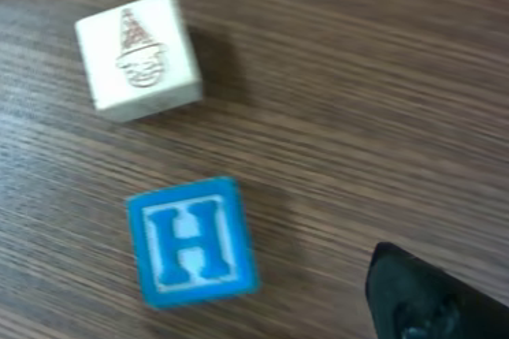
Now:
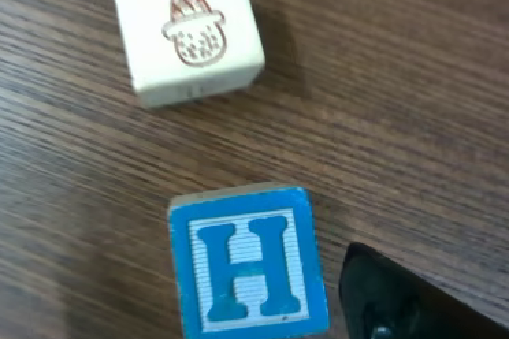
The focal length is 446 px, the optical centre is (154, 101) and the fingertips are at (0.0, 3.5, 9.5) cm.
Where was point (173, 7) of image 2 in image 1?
[122, 44]
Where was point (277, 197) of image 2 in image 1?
[208, 185]
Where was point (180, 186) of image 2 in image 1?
[152, 185]
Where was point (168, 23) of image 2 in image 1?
[120, 57]
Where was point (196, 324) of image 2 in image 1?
[151, 286]
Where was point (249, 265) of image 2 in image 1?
[189, 240]
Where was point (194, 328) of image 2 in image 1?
[150, 290]
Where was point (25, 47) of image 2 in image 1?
[24, 80]
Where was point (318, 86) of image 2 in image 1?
[261, 95]
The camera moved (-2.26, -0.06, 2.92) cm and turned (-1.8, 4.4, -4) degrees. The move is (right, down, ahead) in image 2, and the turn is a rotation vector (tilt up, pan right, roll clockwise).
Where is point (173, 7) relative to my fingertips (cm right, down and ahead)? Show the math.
In image 1: (122, 44)
Lens distortion: small
Without the rotation = (122, 44) rotated by (1.8, -4.4, 4) degrees = (92, 26)
Shift in x = 92 - 173 = -81 px
Pixels from centre = 92 - 154 = -62 px
Depth = (focal length * move right - pixels from centre * move ahead) / shift = (446 * (-2.26) - (-62) * 2.92) / (-81) = (-1007.96 - (-181.04)) / (-81) = -826.92 / (-81) = 10.2 cm
Right of the camera = (x - centre x) * depth / focal length = (173 - 154) * 10.2 / 446 = 0.4 cm
Down from the camera = (y - centre y) * depth / focal length = (7 - 101) * 10.2 / 446 = -2.1 cm
From the fingertips = (right, down, depth) - fingertips = (0.4, -2.1, 10.2) - (0.0, 3.5, 9.5) = (0.4, -5.6, 0.7) cm
Between the fingers? no
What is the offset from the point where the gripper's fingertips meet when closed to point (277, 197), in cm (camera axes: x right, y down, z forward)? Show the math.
In image 1: (208, 185)
Lens distortion: small
Without the rotation = (208, 185) rotated by (1.8, -4.4, 4) degrees = (168, 172)
Shift in x = 168 - 277 = -109 px
Pixels from centre = 168 - 154 = 14 px
Depth = (focal length * move right - pixels from centre * move ahead) / shift = (446 * (-2.26) - 14 * 2.92) / (-109) = (-1007.96 - 40.88) / (-109) = -1048.84 / (-109) = 9.6 cm
Right of the camera = (x - centre x) * depth / focal length = (277 - 154) * 9.6 / 446 = 2.6 cm
Down from the camera = (y - centre y) * depth / focal length = (197 - 101) * 9.6 / 446 = 2.1 cm
From the fingertips = (right, down, depth) - fingertips = (2.6, 2.1, 9.6) - (0.0, 3.5, 9.5) = (2.6, -1.4, 0.1) cm
Between the fingers? maybe
